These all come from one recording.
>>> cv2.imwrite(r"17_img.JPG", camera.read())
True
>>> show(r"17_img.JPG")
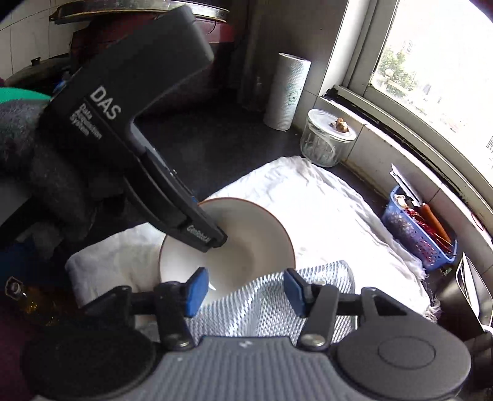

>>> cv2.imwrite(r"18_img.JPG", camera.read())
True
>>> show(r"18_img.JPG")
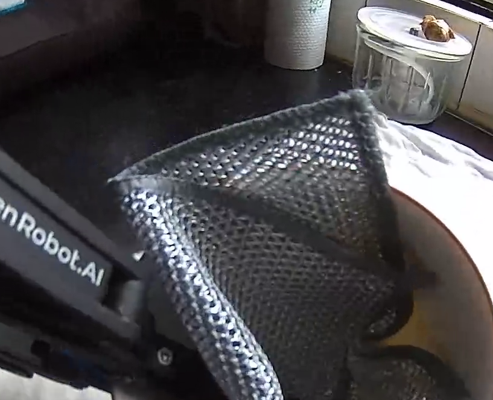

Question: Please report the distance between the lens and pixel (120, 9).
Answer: 443 mm

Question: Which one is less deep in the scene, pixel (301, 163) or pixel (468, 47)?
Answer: pixel (301, 163)

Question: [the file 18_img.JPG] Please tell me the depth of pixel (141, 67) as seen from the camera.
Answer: 475 mm

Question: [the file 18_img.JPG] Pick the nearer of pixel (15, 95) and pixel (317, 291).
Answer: pixel (317, 291)

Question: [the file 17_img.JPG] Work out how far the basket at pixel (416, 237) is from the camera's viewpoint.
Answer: 301 mm

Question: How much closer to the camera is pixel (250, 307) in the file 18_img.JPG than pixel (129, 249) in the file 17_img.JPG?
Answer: 129 mm

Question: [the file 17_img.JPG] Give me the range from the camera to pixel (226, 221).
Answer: 213 mm

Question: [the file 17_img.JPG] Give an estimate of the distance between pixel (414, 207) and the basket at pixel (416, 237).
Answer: 73 mm

